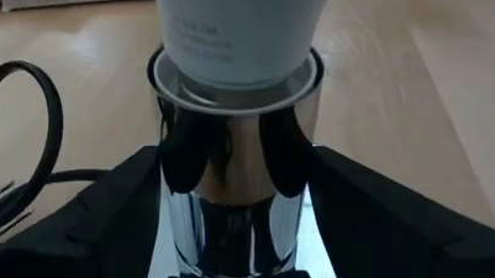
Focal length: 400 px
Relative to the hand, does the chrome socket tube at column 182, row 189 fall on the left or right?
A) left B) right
A
